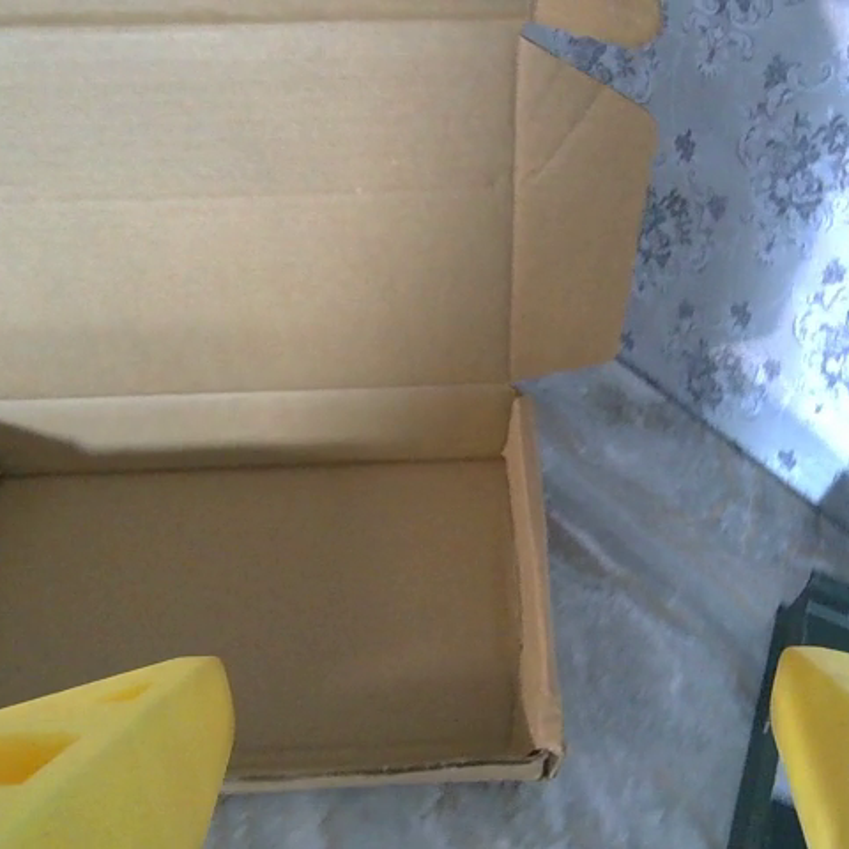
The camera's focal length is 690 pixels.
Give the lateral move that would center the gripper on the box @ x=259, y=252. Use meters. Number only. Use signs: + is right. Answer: -0.093
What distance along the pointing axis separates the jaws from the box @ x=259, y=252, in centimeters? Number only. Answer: 20.3
